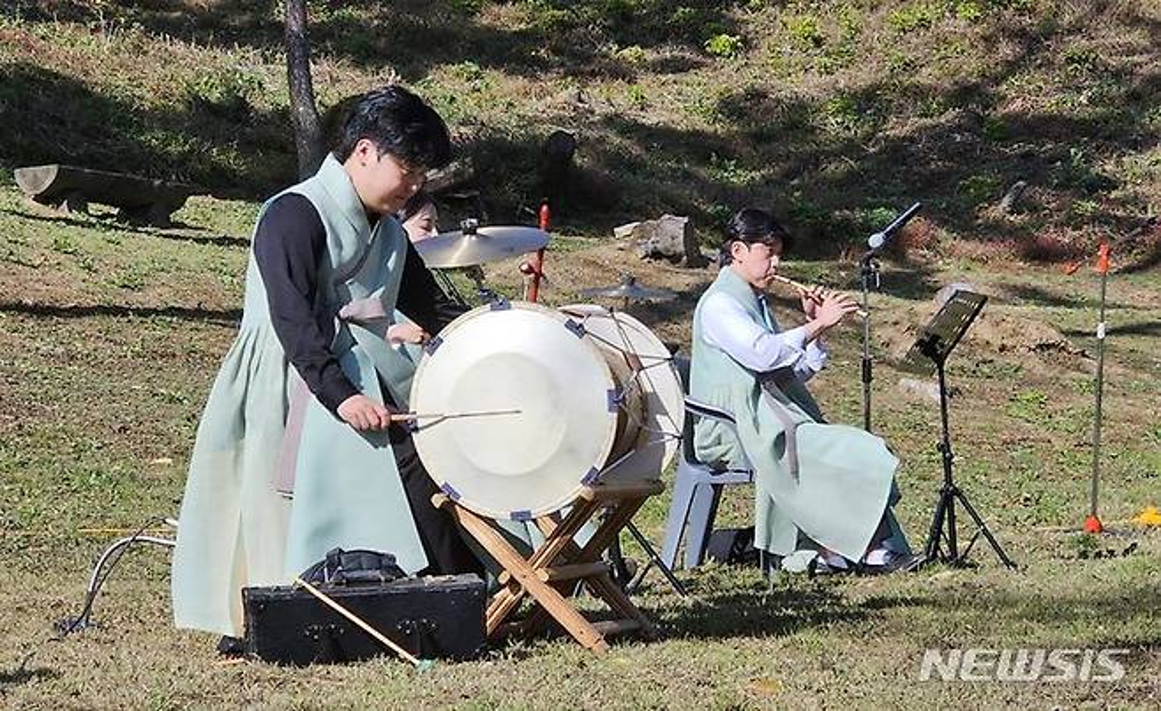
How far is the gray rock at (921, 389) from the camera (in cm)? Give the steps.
Edges: (898, 384), (938, 393)
Actual span across the view ~ 35.6 cm
Span in the image = sqrt((938 - 898)**2 + (393 - 384)**2) = 41 px
Focal length ~ 3990 px
Depth = focal length * actual span / span in the image = 3990 * 35.6 / 41 = 3464.5 cm
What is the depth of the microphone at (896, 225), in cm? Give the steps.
Edges: (867, 246), (922, 207)
Actual span across the view ~ 27.7 cm
Span in the image = sqrt((922 - 867)**2 + (246 - 207)**2) = 67 px
Depth = focal length * actual span / span in the image = 3990 * 27.7 / 67 = 1649.6 cm
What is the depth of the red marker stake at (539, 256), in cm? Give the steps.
Edges: (542, 201), (531, 301)
Actual span across the view ~ 37.6 cm
Span in the image = sqrt((542 - 531)**2 + (301 - 201)**2) = 101 px
Depth = focal length * actual span / span in the image = 3990 * 37.6 / 101 = 1485.4 cm
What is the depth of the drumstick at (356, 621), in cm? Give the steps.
Edges: (294, 581), (428, 667)
Actual span across the view ~ 43.9 cm
Span in the image = sqrt((428 - 294)**2 + (667 - 581)**2) = 159 px
Depth = focal length * actual span / span in the image = 3990 * 43.9 / 159 = 1101.6 cm
